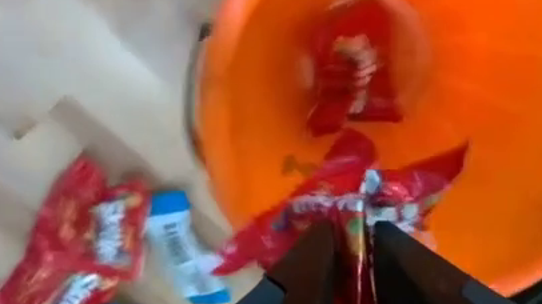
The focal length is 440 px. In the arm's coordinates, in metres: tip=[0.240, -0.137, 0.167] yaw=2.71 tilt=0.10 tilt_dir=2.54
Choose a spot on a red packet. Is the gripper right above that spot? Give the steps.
Red packet: at (353, 252)
Where the gripper would land: (363, 245)
Offset right in the picture ≈ -0.004 m
Offset up in the picture ≈ 0.005 m
Picture right, in the arm's axes = (cos(yaw), sin(yaw)) = (cos(2.71), sin(2.71)) = (-0.908, 0.418)
Picture up, in the arm's axes = (-sin(yaw), cos(yaw)) = (-0.418, -0.908)
Move = offset right × picture right + offset up × picture up = -0.004 × (-0.908, 0.418) + 0.005 × (-0.418, -0.908) = (0.002, -0.006) m
Target = tip + move = (0.240, -0.137) + (0.002, -0.006) = (0.242, -0.143) m
Length of the move = √(0.002² + (-0.006)²) = 0.006 m
Lined up (within 0.02 m)? 0.006 < 0.02, so yes
